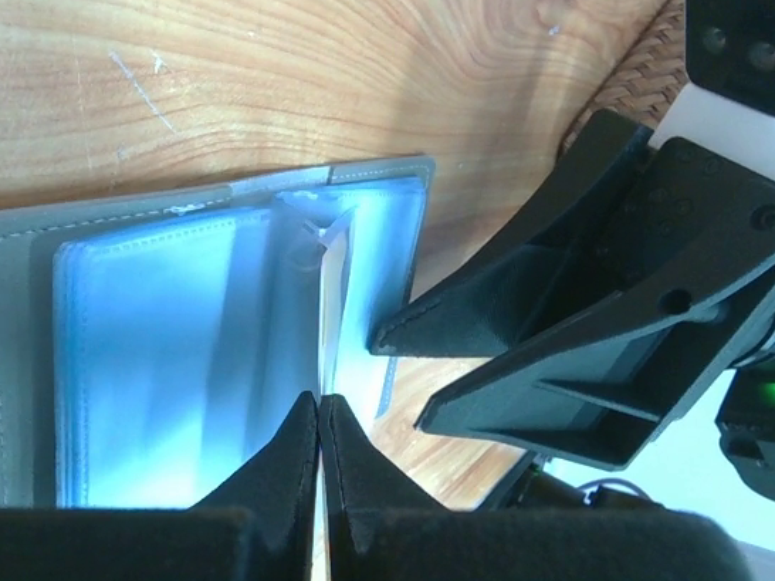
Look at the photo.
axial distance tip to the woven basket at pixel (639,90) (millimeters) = 230
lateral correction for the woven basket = right
